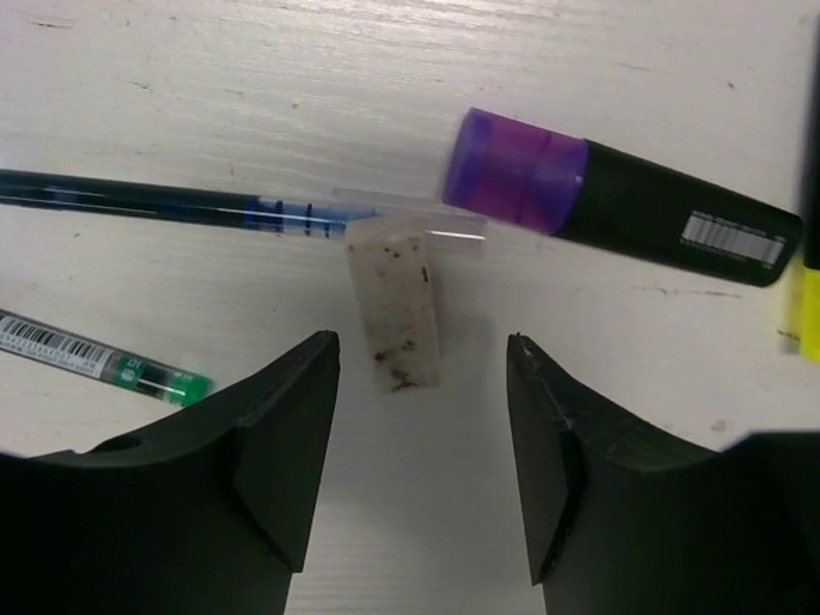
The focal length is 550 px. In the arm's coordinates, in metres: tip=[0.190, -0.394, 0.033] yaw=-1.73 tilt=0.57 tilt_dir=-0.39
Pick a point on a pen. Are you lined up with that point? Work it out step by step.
Pen: at (155, 197)
Where the gripper would land: (417, 335)
Gap right in the picture ≈ -0.069 m
Gap up in the picture ≈ 0.039 m
Picture right, in the arm's axes = (cos(yaw), sin(yaw)) = (cos(-1.73), sin(-1.73)) = (-0.159, -0.987)
Picture up, in the arm's axes = (-sin(yaw), cos(yaw)) = (0.987, -0.159)
Move = gap right * picture right + gap up * picture up = -0.069 * (-0.159, -0.987) + 0.039 * (0.987, -0.159) = (0.049, 0.062) m
Goal = tip + move = (0.190, -0.394) + (0.049, 0.062) = (0.239, -0.332) m
Length of the move = sqrt(0.049^2 + 0.062^2) = 0.079 m
Lined up (within 0.02 m)? 0.079 >= 0.02, so no
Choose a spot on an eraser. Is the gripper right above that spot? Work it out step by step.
Eraser: at (395, 301)
Where the gripper would land: (417, 335)
Gap right in the picture ≈ -0.006 m
Gap up in the picture ≈ 0.011 m
Picture right, in the arm's axes = (cos(yaw), sin(yaw)) = (cos(-1.73), sin(-1.73)) = (-0.159, -0.987)
Picture up, in the arm's axes = (-sin(yaw), cos(yaw)) = (0.987, -0.159)
Move = gap right * picture right + gap up * picture up = -0.006 * (-0.159, -0.987) + 0.011 * (0.987, -0.159) = (0.012, 0.004) m
Goal = tip + move = (0.190, -0.394) + (0.012, 0.004) = (0.202, -0.390) m
Length of the move = sqrt(0.012^2 + 0.004^2) = 0.013 m
Lined up (within 0.02 m)? 0.013 < 0.02, so yes
